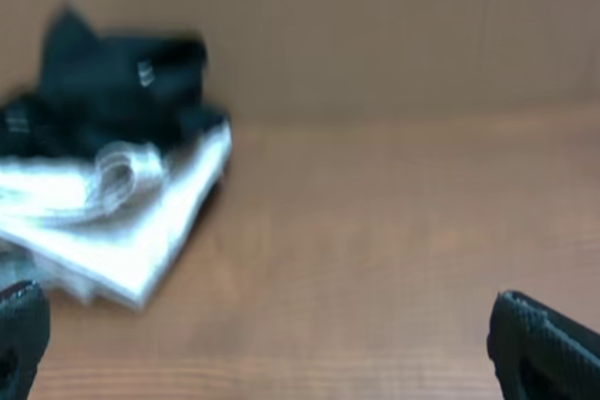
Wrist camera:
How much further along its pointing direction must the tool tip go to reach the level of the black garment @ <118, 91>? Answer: 30.6 centimeters.
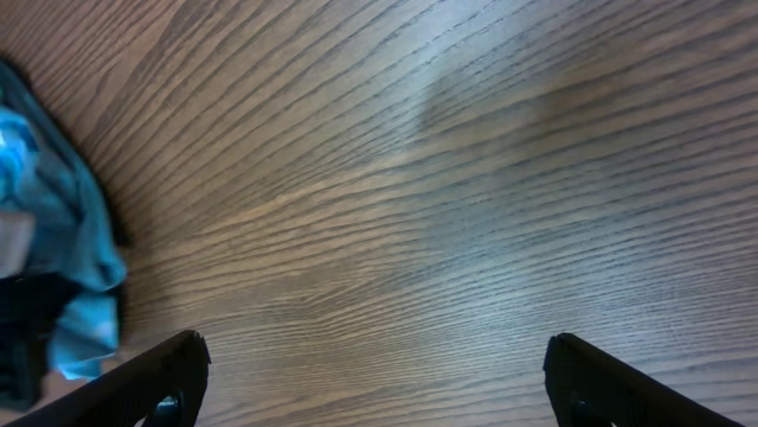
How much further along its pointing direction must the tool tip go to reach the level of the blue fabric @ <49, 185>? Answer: 18.1 centimeters.
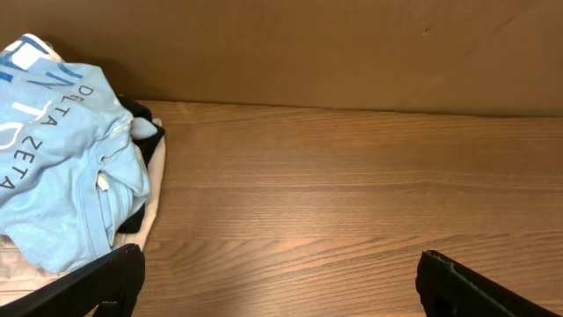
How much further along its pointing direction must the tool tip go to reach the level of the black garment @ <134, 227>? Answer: 21.6 centimeters.
